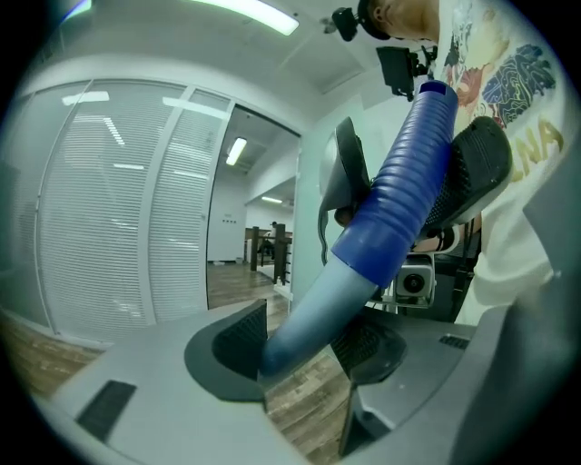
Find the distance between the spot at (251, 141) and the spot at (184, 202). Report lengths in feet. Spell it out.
twelve feet

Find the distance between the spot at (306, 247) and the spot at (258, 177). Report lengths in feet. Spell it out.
twelve feet

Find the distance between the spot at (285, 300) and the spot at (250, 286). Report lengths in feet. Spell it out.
three feet

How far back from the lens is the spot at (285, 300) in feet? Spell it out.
seven feet

